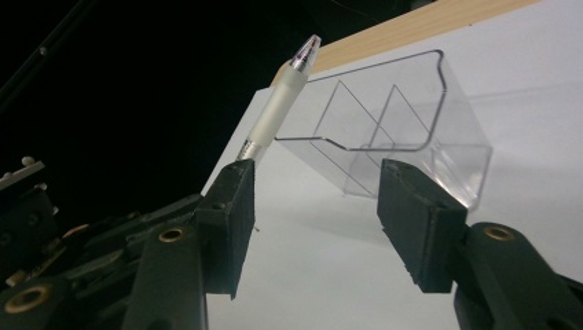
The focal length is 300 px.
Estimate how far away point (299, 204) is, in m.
0.346
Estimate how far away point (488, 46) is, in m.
0.274
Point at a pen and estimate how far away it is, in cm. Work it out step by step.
Position in the image: (290, 85)
Opposite edges: (270, 94), (291, 105)
Span in the image = sqrt((291 - 270)^2 + (105 - 94)^2) = 24 px
Physical span ≈ 1.1 cm
Depth = focal length * physical span / span in the image = 300 * 1.1 / 24 = 13.8 cm
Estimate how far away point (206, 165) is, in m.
1.240
